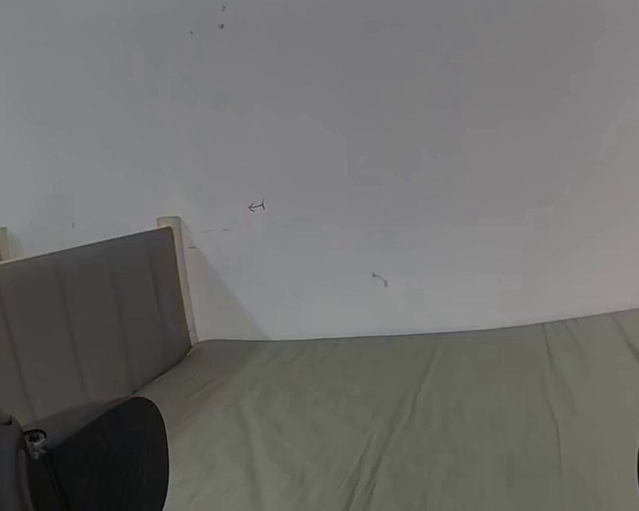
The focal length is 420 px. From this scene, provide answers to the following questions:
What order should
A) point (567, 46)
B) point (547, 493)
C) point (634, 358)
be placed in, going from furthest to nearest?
point (567, 46) > point (634, 358) > point (547, 493)

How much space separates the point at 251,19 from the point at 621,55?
1.08 m

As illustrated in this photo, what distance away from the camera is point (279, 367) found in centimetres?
103.8

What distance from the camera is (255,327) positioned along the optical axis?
125.9 cm

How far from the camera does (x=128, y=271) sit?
0.98 m

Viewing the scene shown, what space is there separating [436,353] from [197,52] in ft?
3.54

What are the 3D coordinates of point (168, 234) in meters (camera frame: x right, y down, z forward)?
(-0.439, -0.051, 1.186)

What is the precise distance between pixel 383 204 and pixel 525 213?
38.6cm

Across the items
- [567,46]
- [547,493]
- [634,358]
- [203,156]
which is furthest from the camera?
[203,156]

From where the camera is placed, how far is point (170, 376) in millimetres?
1021

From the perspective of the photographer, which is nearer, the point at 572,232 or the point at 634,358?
the point at 634,358

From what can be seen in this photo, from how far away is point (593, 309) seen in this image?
102.2 cm

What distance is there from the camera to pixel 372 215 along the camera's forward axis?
1115 mm

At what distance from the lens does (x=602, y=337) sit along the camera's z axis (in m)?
0.87

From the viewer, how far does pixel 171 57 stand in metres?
1.17

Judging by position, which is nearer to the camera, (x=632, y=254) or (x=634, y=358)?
(x=634, y=358)

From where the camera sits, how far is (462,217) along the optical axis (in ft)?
3.48

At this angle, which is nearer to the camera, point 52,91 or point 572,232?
point 572,232

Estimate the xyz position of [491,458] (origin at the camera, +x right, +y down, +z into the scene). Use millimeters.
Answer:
(245, 321, 563)

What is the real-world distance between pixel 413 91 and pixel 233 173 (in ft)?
1.81

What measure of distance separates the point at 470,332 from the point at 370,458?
22.66 inches

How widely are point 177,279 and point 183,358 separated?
8.89 inches

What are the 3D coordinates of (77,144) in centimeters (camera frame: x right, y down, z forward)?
(-86.2, -35.0, 130.8)
